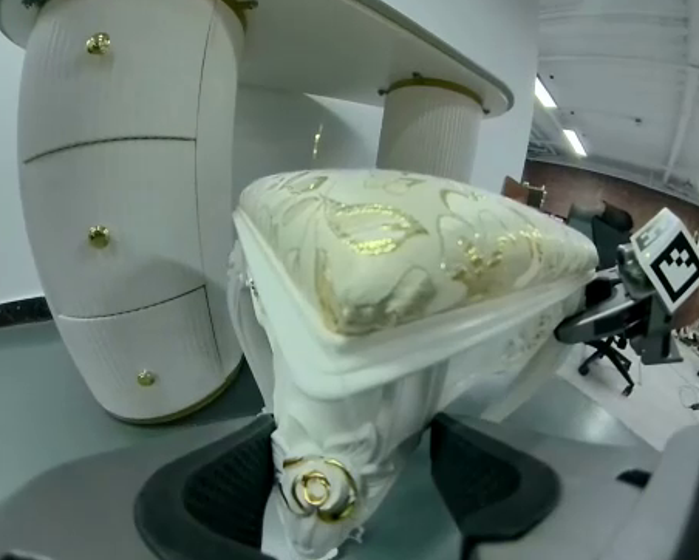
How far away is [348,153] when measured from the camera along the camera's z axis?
65.3cm

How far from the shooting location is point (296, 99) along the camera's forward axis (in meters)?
0.51

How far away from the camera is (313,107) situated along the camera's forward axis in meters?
0.54

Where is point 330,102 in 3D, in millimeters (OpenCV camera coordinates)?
(-54, -482, 560)

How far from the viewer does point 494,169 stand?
1175mm

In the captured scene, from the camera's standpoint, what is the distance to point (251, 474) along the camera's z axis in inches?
2.41

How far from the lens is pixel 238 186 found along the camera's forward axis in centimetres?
54.0

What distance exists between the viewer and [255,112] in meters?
0.48

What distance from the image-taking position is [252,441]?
0.213ft

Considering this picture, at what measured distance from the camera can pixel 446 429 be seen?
0.235 feet

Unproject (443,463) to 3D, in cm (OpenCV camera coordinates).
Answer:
(3.6, 7.0, 7.0)

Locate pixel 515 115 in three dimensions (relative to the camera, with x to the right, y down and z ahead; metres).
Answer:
(0.976, -1.014, 1.075)
